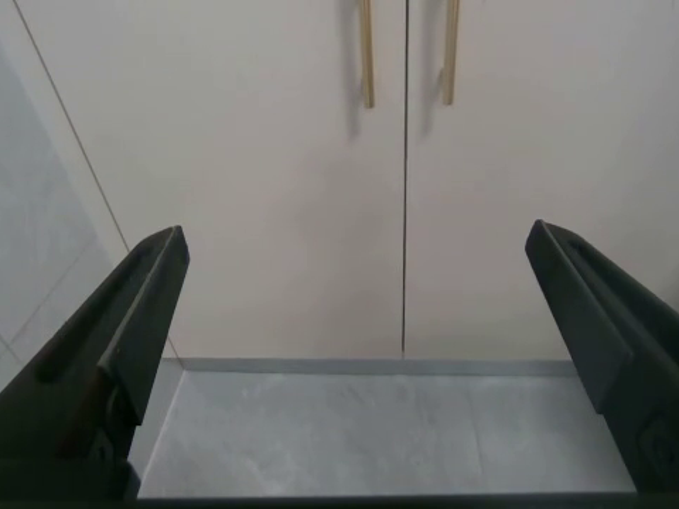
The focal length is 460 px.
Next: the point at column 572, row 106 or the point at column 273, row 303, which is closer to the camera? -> The nearer to the camera, of the point at column 572, row 106 and the point at column 273, row 303, is the point at column 572, row 106.
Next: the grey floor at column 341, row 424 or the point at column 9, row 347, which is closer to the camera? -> The nearer to the camera, of the grey floor at column 341, row 424 and the point at column 9, row 347, is the point at column 9, row 347.
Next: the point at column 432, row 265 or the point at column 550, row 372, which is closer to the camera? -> The nearer to the camera, of the point at column 432, row 265 and the point at column 550, row 372, is the point at column 432, row 265.
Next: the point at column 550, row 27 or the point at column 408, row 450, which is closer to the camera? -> The nearer to the camera, of the point at column 550, row 27 and the point at column 408, row 450, is the point at column 550, row 27.
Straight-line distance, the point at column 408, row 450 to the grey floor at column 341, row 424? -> The Euclidean distance from the point at column 408, row 450 to the grey floor at column 341, row 424 measures 12.8cm.
